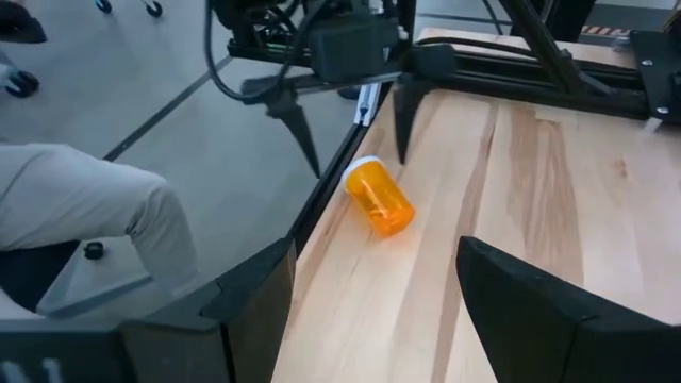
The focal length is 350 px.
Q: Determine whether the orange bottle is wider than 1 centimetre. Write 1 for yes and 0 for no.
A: 1
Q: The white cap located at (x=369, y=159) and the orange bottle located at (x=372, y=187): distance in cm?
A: 3.1
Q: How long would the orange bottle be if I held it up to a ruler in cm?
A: 7.6
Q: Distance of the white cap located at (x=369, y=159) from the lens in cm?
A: 32.2
